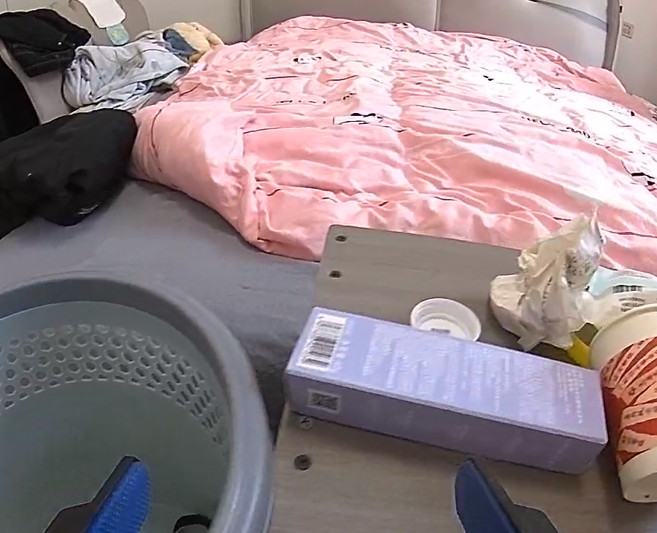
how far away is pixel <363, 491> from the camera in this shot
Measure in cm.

approx. 17.4 centimetres

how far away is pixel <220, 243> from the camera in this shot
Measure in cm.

approx. 55.7 centimetres

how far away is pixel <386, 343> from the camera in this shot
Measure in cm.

approx. 20.2 centimetres

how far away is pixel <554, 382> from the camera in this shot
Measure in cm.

approx. 18.5 centimetres

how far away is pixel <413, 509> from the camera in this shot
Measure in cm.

approx. 16.7 centimetres

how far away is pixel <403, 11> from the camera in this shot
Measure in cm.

approx. 186.3 centimetres

